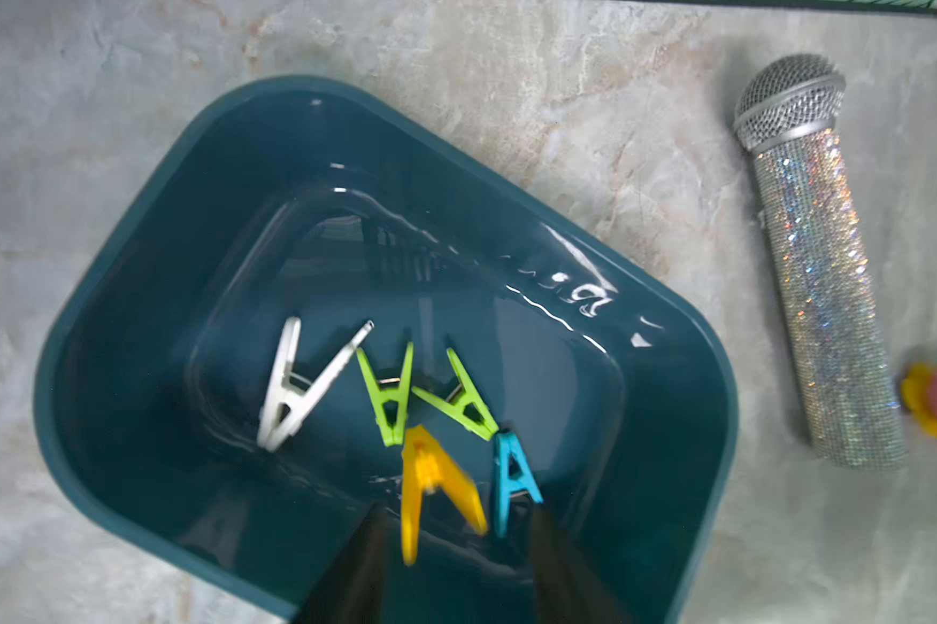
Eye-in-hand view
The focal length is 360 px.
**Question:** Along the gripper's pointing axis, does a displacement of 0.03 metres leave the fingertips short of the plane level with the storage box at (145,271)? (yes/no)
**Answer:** yes

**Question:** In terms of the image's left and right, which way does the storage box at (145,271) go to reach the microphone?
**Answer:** right

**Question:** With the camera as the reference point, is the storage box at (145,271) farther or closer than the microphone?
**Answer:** closer

